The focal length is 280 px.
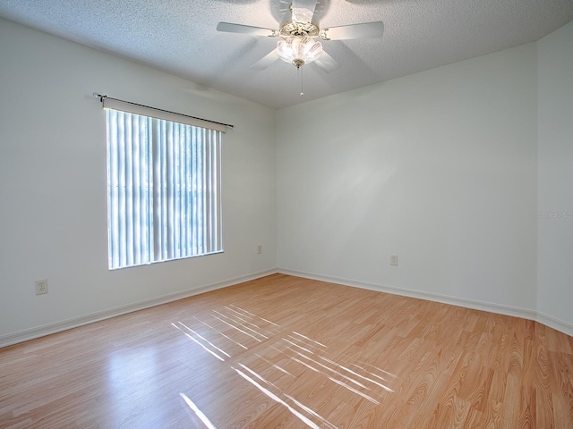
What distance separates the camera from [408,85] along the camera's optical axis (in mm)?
3195

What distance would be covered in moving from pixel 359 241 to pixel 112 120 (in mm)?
3017

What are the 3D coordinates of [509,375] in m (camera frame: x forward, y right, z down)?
(1.73, 1.36, 0.99)

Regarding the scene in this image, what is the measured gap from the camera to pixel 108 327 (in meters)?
2.47

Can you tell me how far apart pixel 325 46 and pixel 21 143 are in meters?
2.62

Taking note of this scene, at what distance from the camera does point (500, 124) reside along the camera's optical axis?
2.68 m

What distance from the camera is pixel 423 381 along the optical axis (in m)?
1.69

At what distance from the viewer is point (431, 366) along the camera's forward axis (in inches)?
72.2

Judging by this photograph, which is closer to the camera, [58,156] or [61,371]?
[61,371]

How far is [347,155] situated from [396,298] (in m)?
1.85

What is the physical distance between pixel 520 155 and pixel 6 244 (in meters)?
4.35

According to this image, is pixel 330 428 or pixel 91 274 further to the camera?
pixel 91 274

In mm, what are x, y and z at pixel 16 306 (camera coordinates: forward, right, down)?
(2189, -2087, 710)

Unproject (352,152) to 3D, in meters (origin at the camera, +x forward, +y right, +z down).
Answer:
(3.66, 0.85, -0.81)

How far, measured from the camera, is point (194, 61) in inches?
111

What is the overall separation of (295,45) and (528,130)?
2.22 metres

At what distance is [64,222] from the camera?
242 cm

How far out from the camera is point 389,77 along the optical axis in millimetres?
3250

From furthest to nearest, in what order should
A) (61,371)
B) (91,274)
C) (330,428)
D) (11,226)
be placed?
(91,274), (11,226), (61,371), (330,428)

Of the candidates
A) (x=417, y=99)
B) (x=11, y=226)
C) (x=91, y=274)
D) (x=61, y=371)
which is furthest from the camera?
(x=417, y=99)

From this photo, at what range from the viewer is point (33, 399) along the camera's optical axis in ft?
5.09

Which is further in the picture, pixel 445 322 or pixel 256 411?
pixel 445 322

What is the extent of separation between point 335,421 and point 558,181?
259 centimetres
